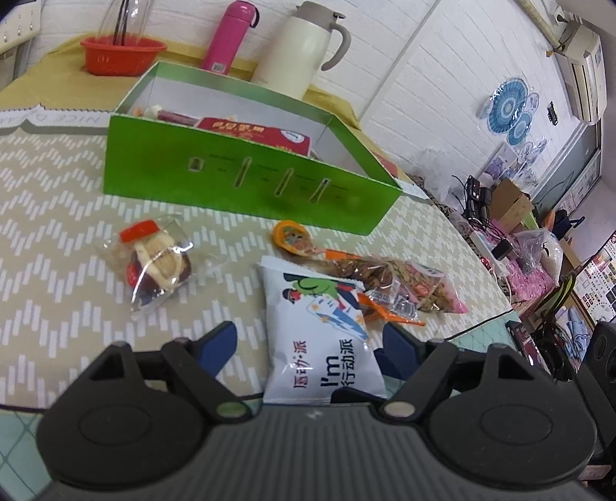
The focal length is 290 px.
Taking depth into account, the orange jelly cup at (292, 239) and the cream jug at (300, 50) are 486 mm apart.
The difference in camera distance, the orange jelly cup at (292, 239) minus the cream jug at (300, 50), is -251 mm.
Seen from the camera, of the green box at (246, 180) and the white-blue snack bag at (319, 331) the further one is the green box.
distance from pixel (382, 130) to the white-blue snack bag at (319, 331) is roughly 878 mm
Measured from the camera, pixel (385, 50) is 645 mm away.
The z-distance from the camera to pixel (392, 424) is 56 mm.
